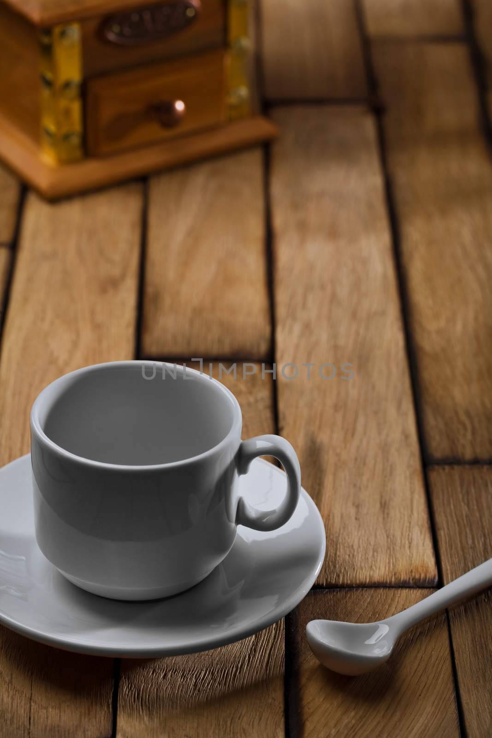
the cup rim range from camera = 0.382 m
the white ceramic cup distance from lens = 0.384 m
the spoon bowl at <350, 645> distance from lens = 0.412 m
